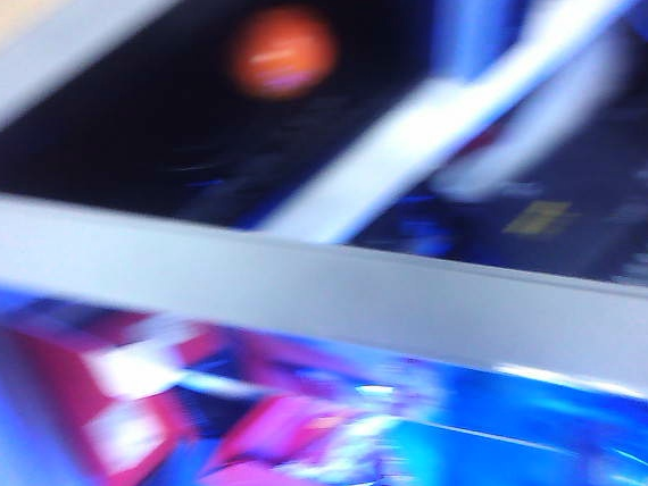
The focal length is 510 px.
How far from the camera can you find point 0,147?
227 millimetres

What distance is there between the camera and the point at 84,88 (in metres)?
0.233

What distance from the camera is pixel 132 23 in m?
0.236

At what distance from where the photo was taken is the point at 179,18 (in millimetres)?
239

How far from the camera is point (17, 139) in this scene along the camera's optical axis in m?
0.228

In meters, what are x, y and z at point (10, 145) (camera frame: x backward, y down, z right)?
(-0.228, -0.043, -0.137)

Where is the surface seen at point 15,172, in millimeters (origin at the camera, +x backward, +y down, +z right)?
(-231, -32, -137)

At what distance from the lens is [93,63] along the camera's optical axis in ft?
0.759

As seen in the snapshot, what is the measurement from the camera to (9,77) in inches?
9.26

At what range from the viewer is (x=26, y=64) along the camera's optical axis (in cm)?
23.7

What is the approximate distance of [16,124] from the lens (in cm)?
22.7
